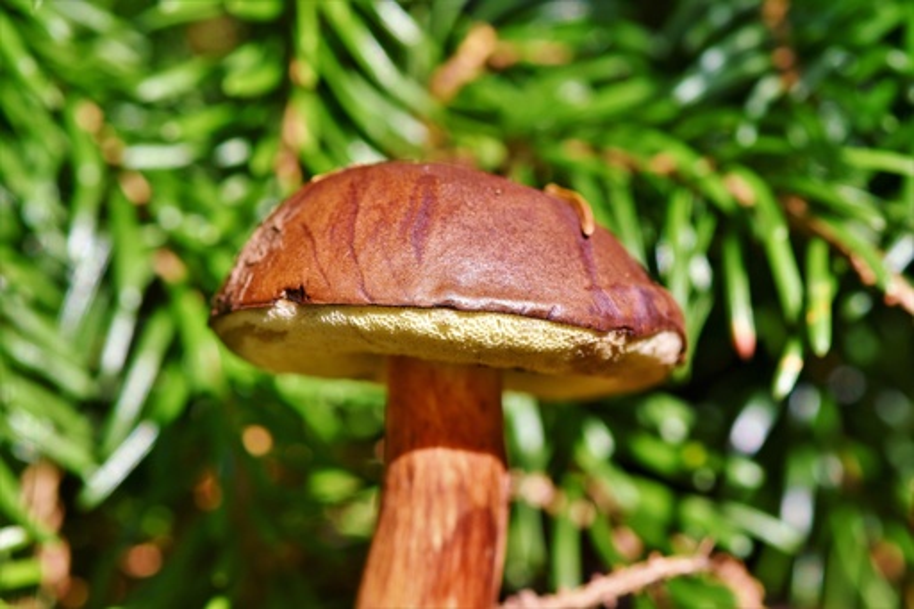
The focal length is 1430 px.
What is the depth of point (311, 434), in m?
0.237
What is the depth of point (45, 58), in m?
0.229
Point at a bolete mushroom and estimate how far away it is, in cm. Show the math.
Pixel: (447, 342)
Edge pixels: (390, 163), (497, 595)
Apparent span = √((497 − 390)² + (595 − 163)²) = 445 px
True span ≈ 5.6 cm
Depth = focal length × true span / apparent span = 1430 × 5.6 / 445 = 18.0 cm
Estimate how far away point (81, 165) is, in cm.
22.7
